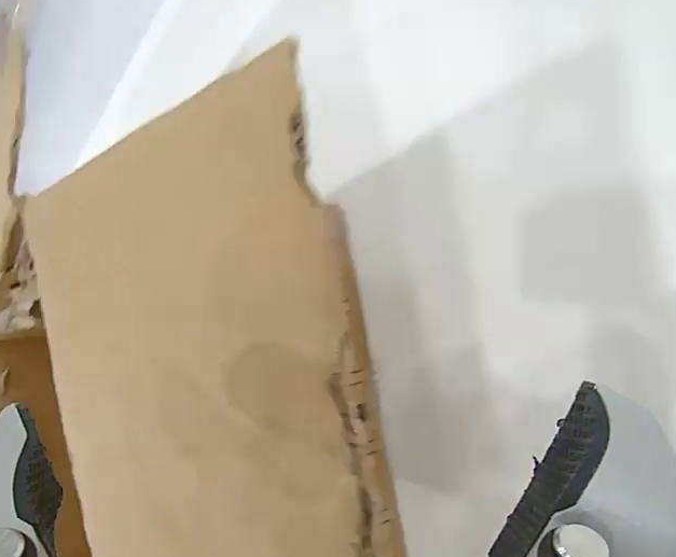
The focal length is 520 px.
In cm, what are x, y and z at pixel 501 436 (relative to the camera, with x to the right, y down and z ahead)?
(7.1, 7.0, 22.5)

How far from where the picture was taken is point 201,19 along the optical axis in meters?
0.405

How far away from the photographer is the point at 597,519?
73 millimetres

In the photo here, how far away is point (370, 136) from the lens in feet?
0.914

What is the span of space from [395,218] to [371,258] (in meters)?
0.026

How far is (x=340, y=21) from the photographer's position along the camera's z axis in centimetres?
29.0

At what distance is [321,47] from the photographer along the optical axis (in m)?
0.303

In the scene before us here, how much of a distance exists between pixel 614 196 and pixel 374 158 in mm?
122

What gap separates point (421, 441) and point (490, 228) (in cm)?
11.2

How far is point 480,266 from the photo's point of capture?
9.12 inches

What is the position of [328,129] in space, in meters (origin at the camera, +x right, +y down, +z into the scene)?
(-0.008, -0.081, 0.303)

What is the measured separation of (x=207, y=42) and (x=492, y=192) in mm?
274

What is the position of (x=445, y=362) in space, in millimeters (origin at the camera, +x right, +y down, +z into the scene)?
(50, 40, 248)

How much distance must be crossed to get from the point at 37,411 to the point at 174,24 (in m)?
0.339

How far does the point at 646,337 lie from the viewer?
180 millimetres

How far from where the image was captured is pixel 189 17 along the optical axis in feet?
1.371

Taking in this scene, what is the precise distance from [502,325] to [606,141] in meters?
0.078

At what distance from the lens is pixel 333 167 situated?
302mm
